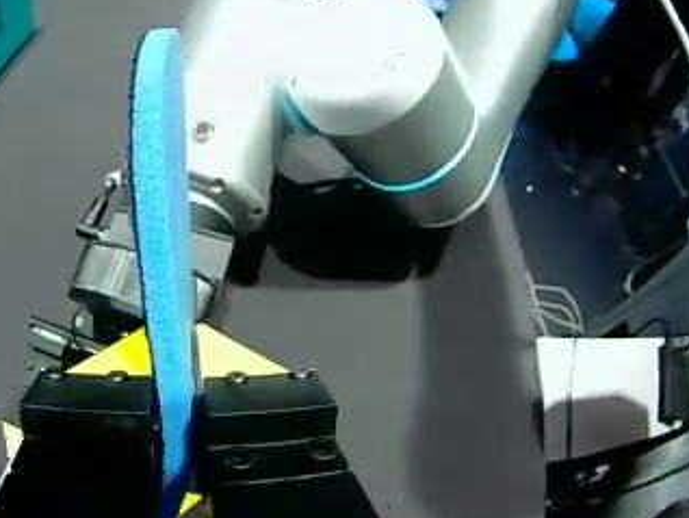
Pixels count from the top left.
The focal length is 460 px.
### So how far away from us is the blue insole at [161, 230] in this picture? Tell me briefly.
From where the picture was taken, the blue insole at [161, 230] is about 8.0 cm away.

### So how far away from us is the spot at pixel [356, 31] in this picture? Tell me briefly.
From where the picture was taken, the spot at pixel [356, 31] is about 23.6 cm away.

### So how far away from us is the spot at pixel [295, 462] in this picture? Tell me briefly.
From where the picture was taken, the spot at pixel [295, 462] is about 8.0 cm away.

